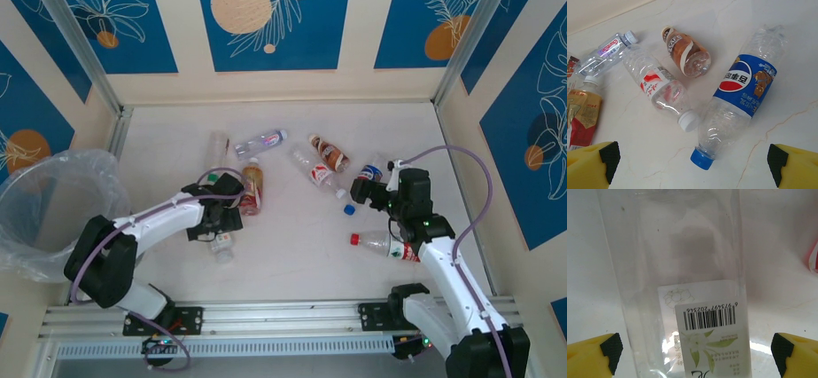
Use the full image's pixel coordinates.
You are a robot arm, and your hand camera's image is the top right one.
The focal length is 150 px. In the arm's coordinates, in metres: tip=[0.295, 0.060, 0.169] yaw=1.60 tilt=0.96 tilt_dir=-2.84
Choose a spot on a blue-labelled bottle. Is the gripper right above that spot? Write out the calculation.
Blue-labelled bottle: at (739, 94)
Going straight down, the gripper lands at: (731, 159)
Error right in the image ≈ 0.026 m
Error up in the image ≈ 0.078 m
Image right, in the arm's axes = (cos(yaw), sin(yaw)) = (cos(1.60), sin(1.60)) = (-0.029, 1.000)
Image up, in the arm's axes = (-sin(yaw), cos(yaw)) = (-1.000, -0.029)
Move = error right * image right + error up * image up = 0.026 * (-0.029, 1.000) + 0.078 * (-1.000, -0.029) = (-0.079, 0.024) m
Goal = tip + move = (0.295, 0.060) + (-0.079, 0.024) = (0.216, 0.084) m
Length of the move = sqrt((-0.079)^2 + 0.024^2) = 0.083 m
Lined up (within 0.02 m)? 0.083 >= 0.02, so no
